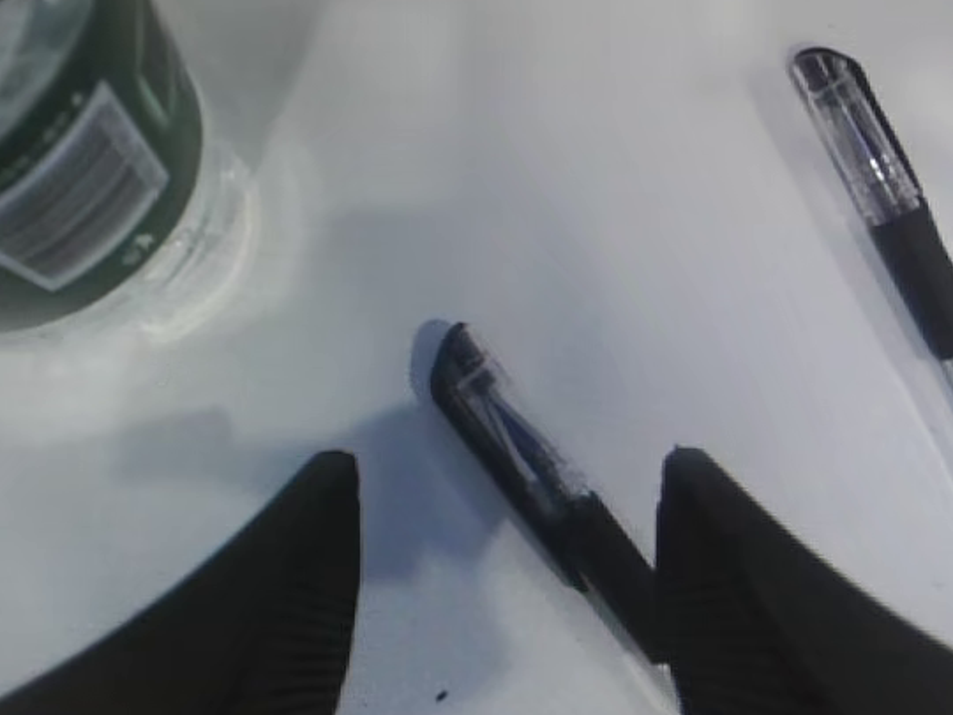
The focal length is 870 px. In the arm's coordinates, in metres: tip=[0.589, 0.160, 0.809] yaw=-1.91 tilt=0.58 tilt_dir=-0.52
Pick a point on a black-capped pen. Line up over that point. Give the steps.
Black-capped pen: pixel (521, 445)
Spot straight below the gripper: (484, 500)
Error right in the picture ≈ 0.006 m
Error up in the picture ≈ 0.010 m
Picture right, in the arm's axes = (cos(yaw), sin(yaw)) = (cos(-1.91), sin(-1.91)) = (-0.333, -0.943)
Picture up, in the arm's axes = (-sin(yaw), cos(yaw)) = (0.943, -0.333)
Move = error right × picture right + error up × picture up = 0.006 × (-0.333, -0.943) + 0.010 × (0.943, -0.333) = (0.007, -0.009) m
Target = tip + move = (0.589, 0.160) + (0.007, -0.009) = (0.596, 0.151) m
Length of the move = √(0.007² + (-0.009)²) = 0.011 m
Lined up already (within 0.02 m)? 0.011 < 0.02, so yes
